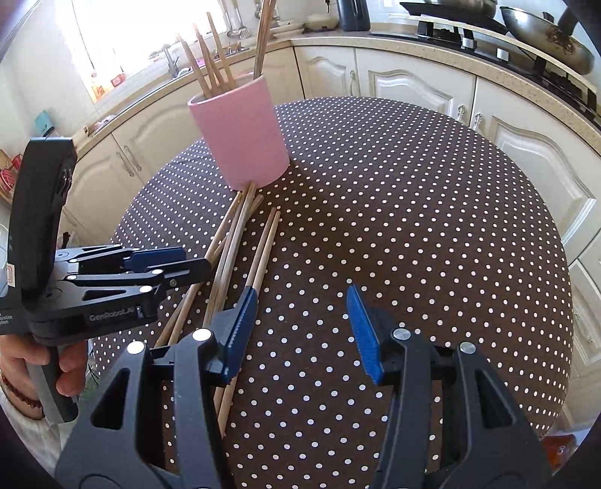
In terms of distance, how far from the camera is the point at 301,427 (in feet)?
0.33

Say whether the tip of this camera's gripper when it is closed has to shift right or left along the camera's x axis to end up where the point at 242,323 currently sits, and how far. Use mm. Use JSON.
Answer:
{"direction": "left", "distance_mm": 26}

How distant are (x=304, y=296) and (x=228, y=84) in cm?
22.4

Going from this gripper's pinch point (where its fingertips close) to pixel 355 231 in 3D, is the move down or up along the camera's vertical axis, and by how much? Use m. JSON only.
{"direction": "up", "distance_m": 0.036}

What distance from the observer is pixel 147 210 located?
0.27 m

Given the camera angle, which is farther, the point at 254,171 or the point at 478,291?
the point at 254,171

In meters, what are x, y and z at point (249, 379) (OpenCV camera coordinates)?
(-0.034, 0.096, 0.125)

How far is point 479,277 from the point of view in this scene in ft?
0.43

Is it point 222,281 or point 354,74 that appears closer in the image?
point 222,281

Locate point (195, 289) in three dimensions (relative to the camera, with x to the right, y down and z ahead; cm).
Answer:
(-8.5, 4.6, 16.8)

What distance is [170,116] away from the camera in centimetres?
72.7

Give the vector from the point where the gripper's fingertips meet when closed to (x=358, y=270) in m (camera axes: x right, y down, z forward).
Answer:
(0.039, -0.009, 0.031)

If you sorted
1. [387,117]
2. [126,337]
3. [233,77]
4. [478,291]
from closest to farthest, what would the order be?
[478,291] → [126,337] → [233,77] → [387,117]

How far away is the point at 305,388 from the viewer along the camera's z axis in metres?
0.12

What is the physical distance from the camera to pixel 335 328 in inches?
5.42

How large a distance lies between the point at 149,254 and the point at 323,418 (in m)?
0.18

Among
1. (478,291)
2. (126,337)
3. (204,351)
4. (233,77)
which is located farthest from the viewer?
(233,77)

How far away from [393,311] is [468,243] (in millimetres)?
86

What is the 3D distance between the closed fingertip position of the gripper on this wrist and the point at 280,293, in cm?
3.6

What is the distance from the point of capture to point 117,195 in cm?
78.0

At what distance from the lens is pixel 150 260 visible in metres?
0.16

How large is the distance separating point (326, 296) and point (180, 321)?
4.47 inches

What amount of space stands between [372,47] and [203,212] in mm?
623

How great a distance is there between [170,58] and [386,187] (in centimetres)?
132.8

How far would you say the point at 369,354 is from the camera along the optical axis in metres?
0.07

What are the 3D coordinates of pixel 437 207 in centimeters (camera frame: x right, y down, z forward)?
(12.0, -2.2, 17.8)

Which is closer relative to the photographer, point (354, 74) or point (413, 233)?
point (413, 233)
